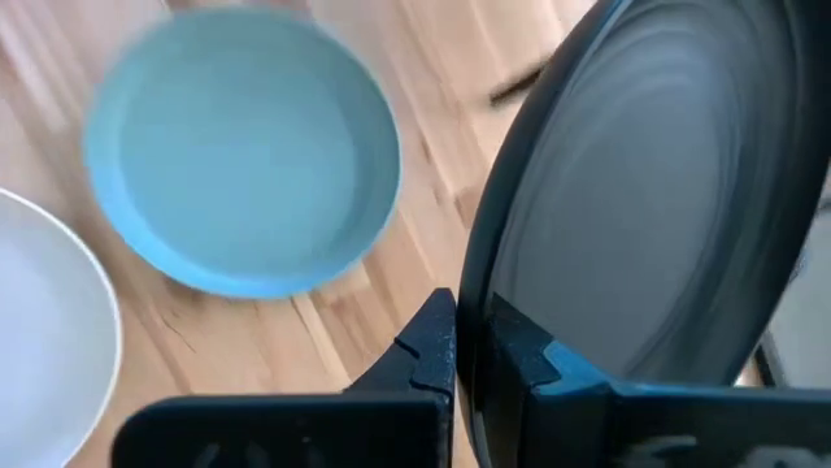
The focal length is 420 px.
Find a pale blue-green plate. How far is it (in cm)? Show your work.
Position in the image: (240, 142)
Edges: (121, 61), (369, 247)
Size in the image = sqrt((369 - 121)**2 + (247 - 61)**2) = 310 px
Physical size ~ 18.8 cm
Distance from the camera = focal length * physical size / size in the image = 420 * 18.8 / 310 = 25.5 cm
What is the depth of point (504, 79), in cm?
36.5
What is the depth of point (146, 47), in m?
0.253
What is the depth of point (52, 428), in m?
0.229
